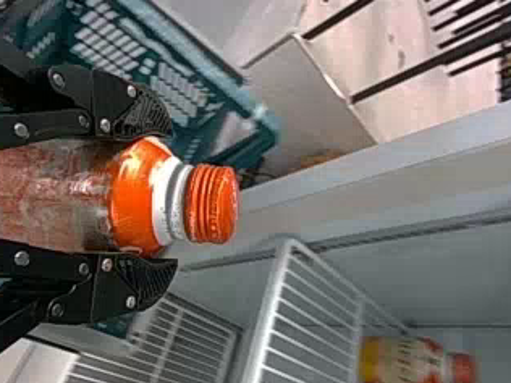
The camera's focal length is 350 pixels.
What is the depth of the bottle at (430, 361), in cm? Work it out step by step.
True size: about 12.7 cm
Endpoints: (361, 361), (472, 361)
Size in pixels = 472 - 361 = 111 px
Depth = focal length * true size / size in pixels = 350 * 12.7 / 111 = 40.0 cm
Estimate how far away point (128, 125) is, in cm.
15.6
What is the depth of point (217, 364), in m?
0.83
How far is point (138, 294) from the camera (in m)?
0.16
